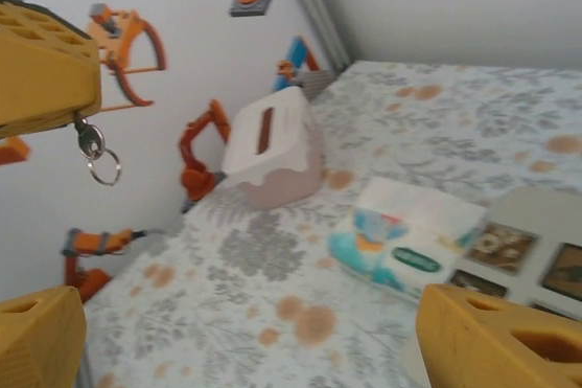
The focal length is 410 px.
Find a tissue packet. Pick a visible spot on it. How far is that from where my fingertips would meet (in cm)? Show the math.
Where the fingertips would meet: at (251, 307), depth ≈ 9.4 cm
Tissue packet: at (401, 238), depth ≈ 38.2 cm
Forward = object depth - fingertip depth = 38.2 - 9.4 = 28.8 cm
Right of the fingertips ≈ 14.2 cm
Down from the fingertips ≈ 4.2 cm
Distance = √(forward² + right² + down²) = √(28.8² + 14.2² + 4.2²) = 32.4 cm
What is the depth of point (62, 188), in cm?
70.6
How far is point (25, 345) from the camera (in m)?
0.072
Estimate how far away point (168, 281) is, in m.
0.619
